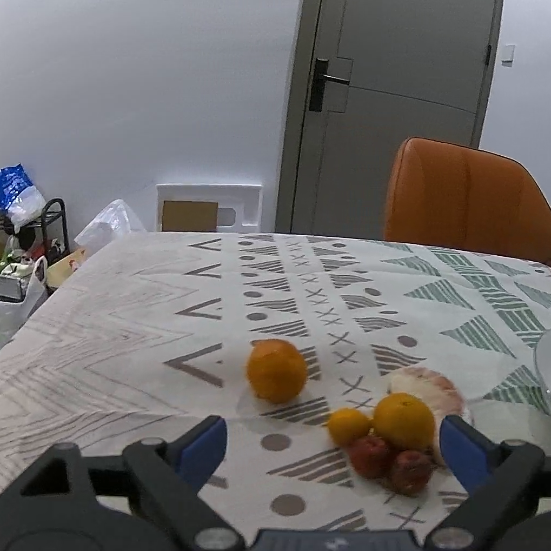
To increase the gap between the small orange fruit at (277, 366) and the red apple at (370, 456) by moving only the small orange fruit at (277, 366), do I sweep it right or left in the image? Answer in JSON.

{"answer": "left"}

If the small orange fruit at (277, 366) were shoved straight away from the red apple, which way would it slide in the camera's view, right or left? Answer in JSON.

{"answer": "left"}

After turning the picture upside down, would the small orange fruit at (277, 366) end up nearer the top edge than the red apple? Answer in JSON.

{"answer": "no"}

